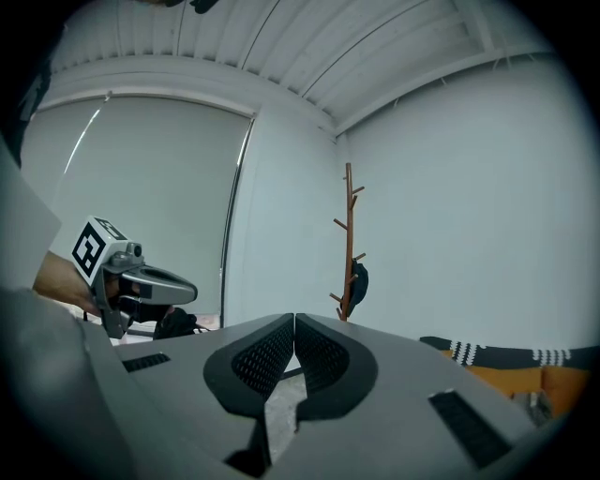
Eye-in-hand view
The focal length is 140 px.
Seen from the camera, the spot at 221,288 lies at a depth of 35.4 in.
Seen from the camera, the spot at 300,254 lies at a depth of 44.0 in.
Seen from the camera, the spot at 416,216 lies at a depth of 32.6 in.
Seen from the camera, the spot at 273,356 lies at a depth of 2.7 in.
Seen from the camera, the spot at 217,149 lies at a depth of 36.0 in.
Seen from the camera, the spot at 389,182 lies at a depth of 39.5 in.
